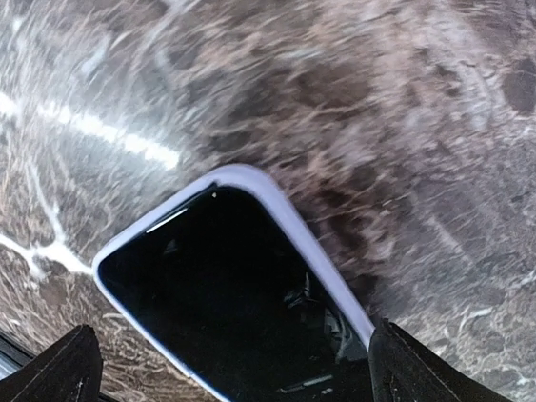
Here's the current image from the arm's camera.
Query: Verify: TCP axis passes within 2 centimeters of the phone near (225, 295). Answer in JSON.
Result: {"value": true}
